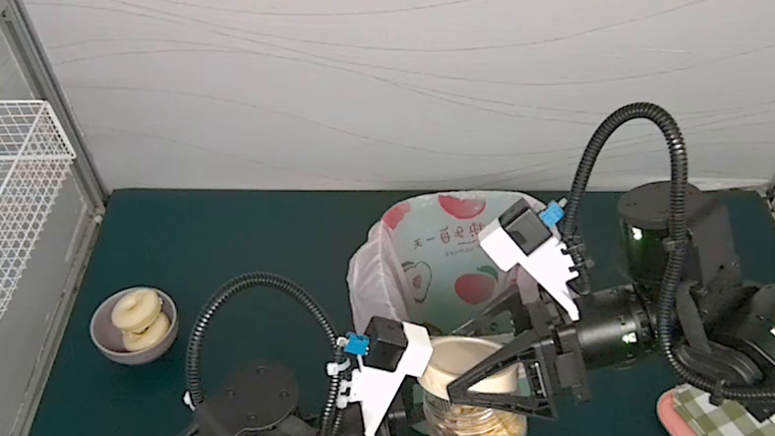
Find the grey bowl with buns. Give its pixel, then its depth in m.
(132, 325), 0.983 m
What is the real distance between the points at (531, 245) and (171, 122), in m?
0.819
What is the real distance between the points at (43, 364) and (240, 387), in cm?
71.3
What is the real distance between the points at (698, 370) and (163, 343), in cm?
72.2
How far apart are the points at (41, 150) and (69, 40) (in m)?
0.364
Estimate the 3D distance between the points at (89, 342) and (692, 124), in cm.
97.4
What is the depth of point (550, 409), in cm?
51.6
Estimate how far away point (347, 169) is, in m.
1.241
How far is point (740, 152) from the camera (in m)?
1.218
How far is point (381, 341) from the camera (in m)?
0.526
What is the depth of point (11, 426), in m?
1.006
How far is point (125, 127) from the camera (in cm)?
115.8
